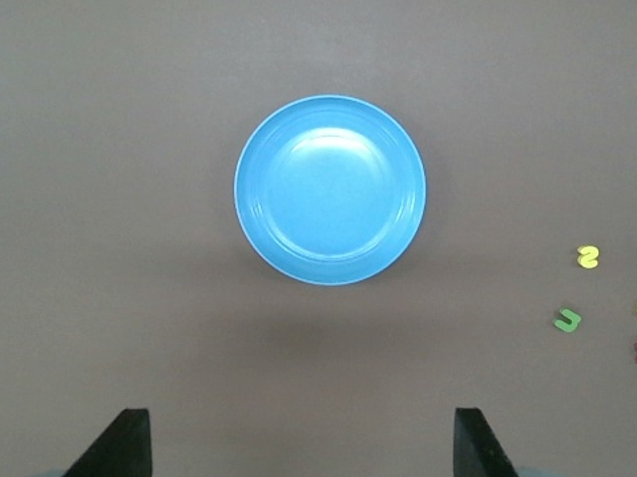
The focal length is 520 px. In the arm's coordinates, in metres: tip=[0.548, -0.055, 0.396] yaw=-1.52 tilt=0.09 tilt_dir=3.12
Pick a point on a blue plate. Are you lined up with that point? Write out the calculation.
Blue plate: pixel (331, 191)
Going straight down, the gripper lands at: (329, 217)
Offset right in the picture ≈ 0.003 m
Offset up in the picture ≈ 0.028 m
Picture right, in the arm's axes = (cos(yaw), sin(yaw)) = (cos(-1.52), sin(-1.52)) = (0.051, -0.999)
Picture up, in the arm's axes = (-sin(yaw), cos(yaw)) = (0.999, 0.051)
Move = offset right * picture right + offset up * picture up = 0.003 * (0.051, -0.999) + 0.028 * (0.999, 0.051) = (0.028, -0.002) m
New position = tip + move = (0.548, -0.055) + (0.028, -0.002) = (0.576, -0.057) m
Distance to move = sqrt(0.028^2 + (-0.002)^2) = 0.028 m
Lined up (within 0.02 m)? 0.028 >= 0.02, so no
